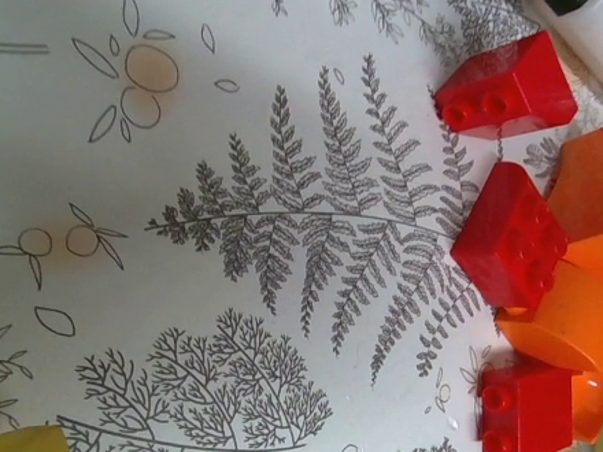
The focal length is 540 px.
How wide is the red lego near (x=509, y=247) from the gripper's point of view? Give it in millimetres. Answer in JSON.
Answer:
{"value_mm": 36}
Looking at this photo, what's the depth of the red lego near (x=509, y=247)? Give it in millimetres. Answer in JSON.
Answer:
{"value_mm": 179}
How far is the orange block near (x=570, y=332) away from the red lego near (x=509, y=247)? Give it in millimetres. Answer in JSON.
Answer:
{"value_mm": 42}
